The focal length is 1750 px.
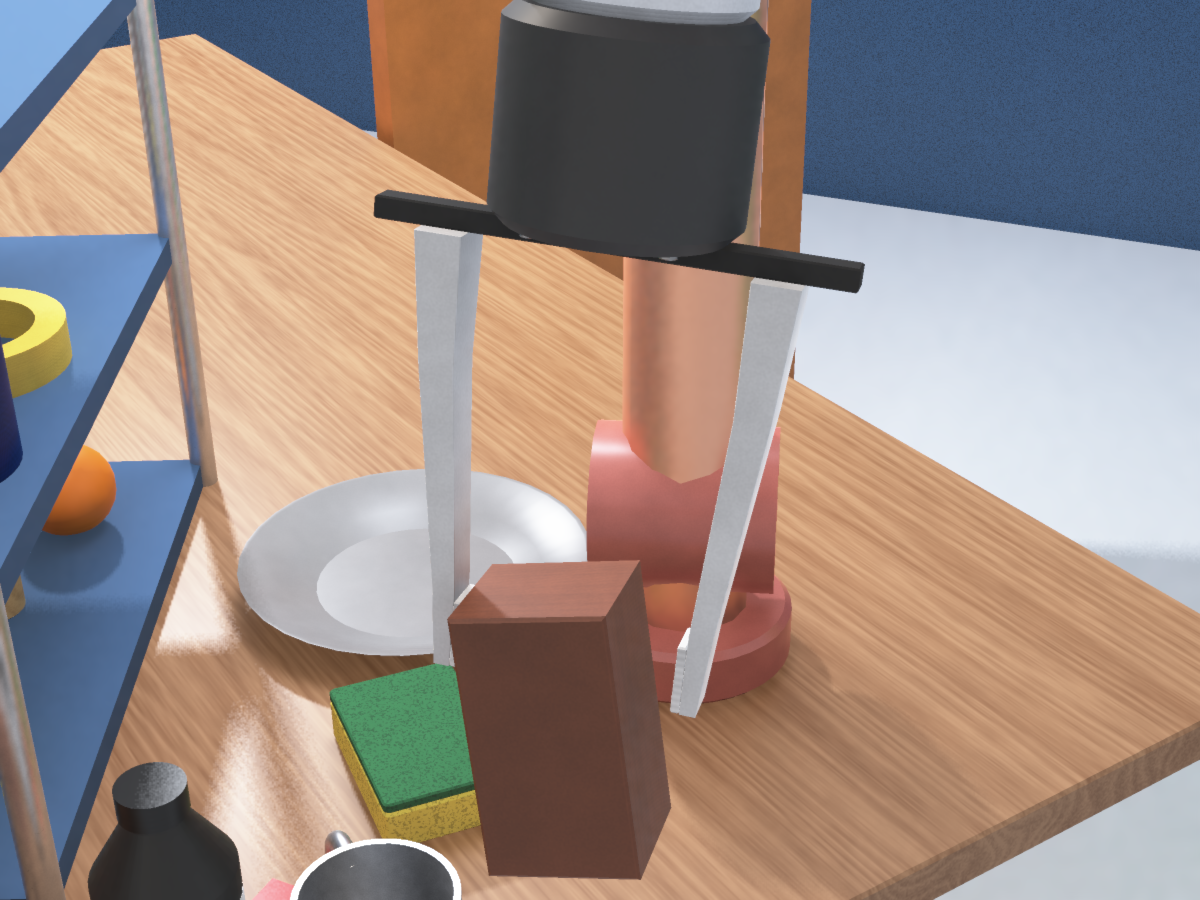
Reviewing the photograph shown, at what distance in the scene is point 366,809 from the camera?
0.92 m

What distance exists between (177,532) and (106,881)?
1.491ft

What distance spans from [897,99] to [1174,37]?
560 mm

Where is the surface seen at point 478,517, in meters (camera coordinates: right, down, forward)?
(-0.082, 0.045, 1.172)

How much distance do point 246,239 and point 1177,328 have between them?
2.04 meters

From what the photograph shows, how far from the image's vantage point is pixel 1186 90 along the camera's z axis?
10.981 feet

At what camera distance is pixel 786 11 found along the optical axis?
2.13m

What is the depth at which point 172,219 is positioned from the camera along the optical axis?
1.14 metres

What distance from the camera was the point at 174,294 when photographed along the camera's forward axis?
1161mm

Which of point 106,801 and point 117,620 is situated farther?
point 117,620

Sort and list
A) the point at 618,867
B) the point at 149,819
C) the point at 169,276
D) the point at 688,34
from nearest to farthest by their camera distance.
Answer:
the point at 688,34
the point at 618,867
the point at 149,819
the point at 169,276

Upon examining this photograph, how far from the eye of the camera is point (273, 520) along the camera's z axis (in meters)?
1.14

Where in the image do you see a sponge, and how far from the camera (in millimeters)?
(408, 752), 916 millimeters

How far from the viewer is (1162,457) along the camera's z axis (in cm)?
272.7

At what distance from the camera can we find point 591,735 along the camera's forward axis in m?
0.45

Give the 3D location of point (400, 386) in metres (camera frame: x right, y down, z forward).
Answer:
(-0.156, -0.050, 1.368)

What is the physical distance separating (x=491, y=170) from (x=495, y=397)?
935 mm

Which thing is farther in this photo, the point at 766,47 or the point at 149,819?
the point at 149,819
